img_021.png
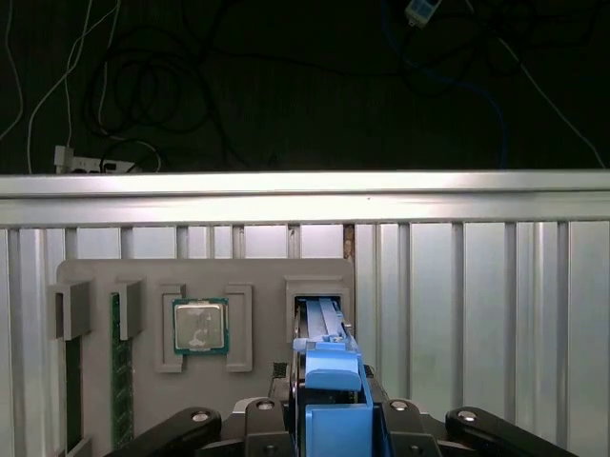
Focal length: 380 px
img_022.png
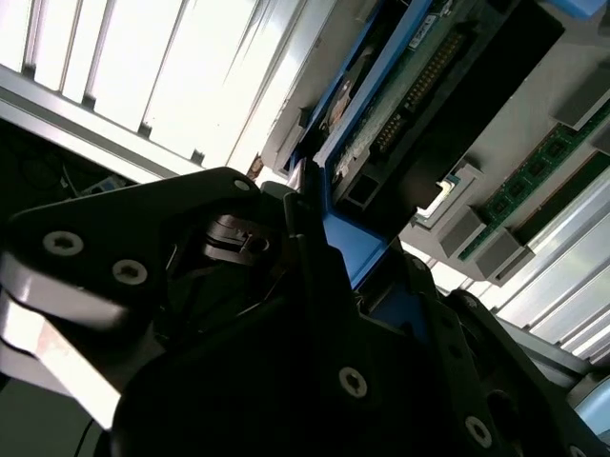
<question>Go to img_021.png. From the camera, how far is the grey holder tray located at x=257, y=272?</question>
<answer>261 mm</answer>
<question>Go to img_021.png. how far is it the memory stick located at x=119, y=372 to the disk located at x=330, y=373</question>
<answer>188 mm</answer>
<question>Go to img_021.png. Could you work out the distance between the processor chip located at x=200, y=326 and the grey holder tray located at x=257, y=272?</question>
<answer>52 mm</answer>
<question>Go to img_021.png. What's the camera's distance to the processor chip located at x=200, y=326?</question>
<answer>249 mm</answer>
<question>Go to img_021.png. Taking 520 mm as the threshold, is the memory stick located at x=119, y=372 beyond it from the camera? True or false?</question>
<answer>false</answer>
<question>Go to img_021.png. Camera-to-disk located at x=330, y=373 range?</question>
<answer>117 mm</answer>
